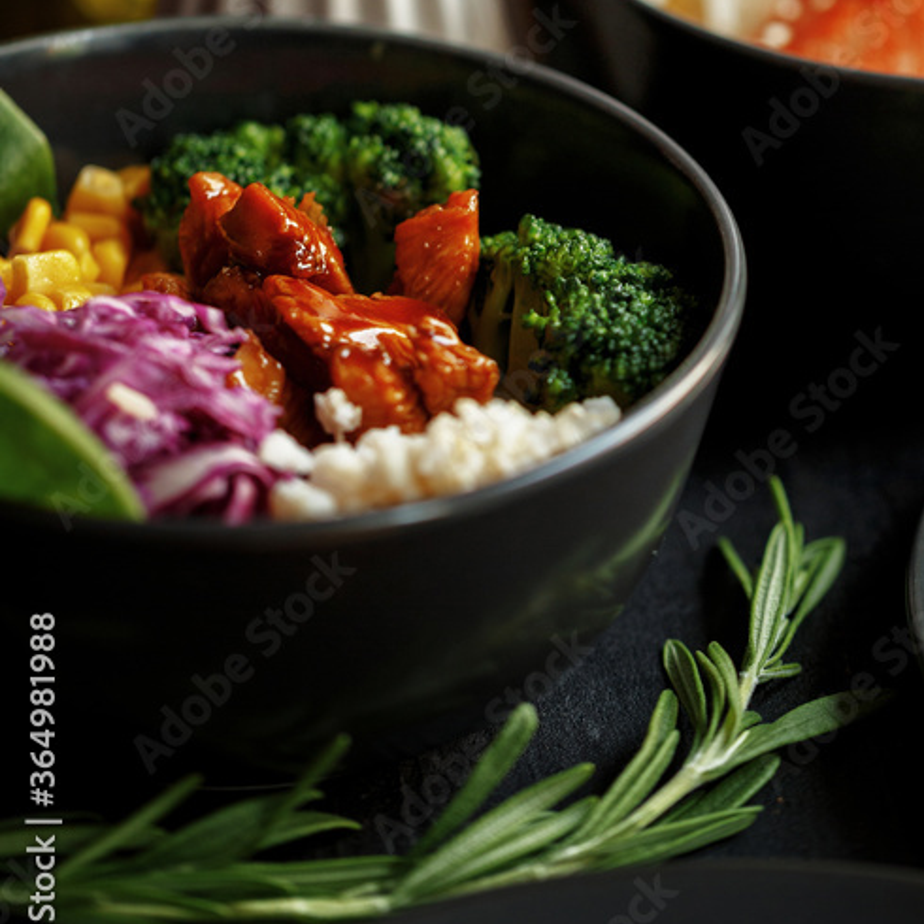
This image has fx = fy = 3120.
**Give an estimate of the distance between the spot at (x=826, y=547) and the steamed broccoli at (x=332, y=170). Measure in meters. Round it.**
Looks like 0.12 meters.

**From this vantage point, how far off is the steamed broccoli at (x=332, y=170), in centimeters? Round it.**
About 59 centimeters.

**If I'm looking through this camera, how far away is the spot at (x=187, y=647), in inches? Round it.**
Approximately 20 inches.

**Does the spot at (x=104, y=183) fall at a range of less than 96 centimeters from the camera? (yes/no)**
Yes.

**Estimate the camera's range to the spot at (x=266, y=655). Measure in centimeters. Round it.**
I'd estimate 50 centimeters.

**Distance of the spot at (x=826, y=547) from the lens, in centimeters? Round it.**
It's roughly 59 centimeters from the lens.

